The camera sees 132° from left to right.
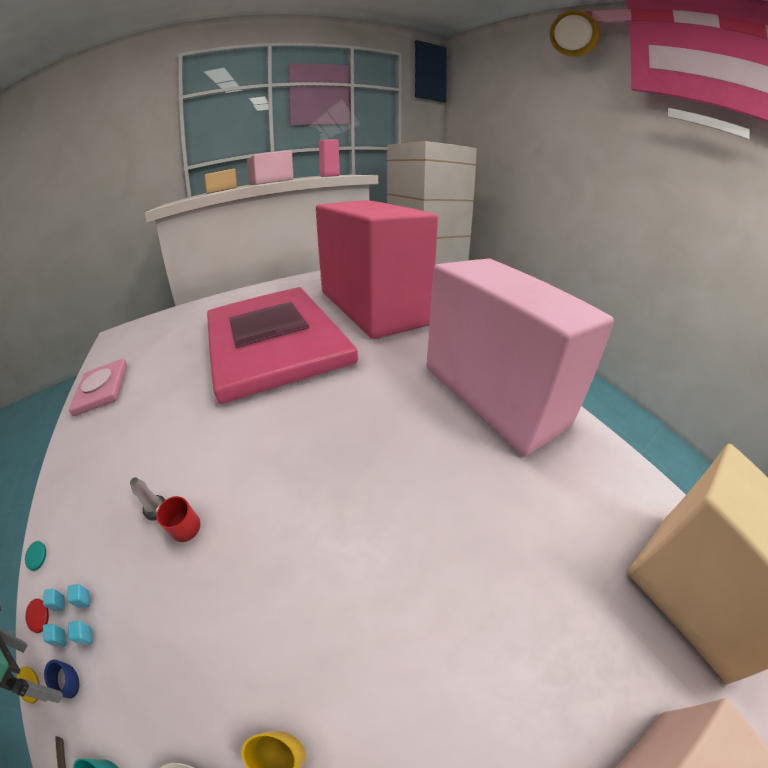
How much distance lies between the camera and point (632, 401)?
2035 mm

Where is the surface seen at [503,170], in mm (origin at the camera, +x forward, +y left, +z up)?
(2438, -1080, 1929)

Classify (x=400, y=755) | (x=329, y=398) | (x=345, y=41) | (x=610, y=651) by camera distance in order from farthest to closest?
(x=345, y=41)
(x=329, y=398)
(x=610, y=651)
(x=400, y=755)

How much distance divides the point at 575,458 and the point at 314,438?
0.545m

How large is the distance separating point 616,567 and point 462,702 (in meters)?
0.330

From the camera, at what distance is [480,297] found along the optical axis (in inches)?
23.24

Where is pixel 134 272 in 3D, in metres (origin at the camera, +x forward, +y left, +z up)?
(2.246, 2.209, 0.987)

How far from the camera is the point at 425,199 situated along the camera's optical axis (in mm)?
2111

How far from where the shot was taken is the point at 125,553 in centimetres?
40.9

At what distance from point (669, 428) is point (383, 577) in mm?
2485

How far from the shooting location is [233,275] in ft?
4.897

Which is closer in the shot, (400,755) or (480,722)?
(400,755)

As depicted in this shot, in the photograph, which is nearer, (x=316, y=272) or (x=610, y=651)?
(x=610, y=651)

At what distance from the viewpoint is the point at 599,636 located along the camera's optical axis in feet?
1.031

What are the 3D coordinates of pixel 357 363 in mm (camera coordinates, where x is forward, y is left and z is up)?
(878, 70, 54)

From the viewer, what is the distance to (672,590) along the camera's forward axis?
0.296 metres

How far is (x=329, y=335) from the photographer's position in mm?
900

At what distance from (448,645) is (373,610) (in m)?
0.116

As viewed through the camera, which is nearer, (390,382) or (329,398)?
(329,398)

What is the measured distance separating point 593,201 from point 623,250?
42.7cm

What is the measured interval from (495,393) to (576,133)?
8.077 feet

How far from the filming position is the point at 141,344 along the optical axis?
100.1 centimetres

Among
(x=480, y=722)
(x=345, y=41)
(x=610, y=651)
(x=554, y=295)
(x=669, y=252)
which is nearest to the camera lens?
(x=480, y=722)
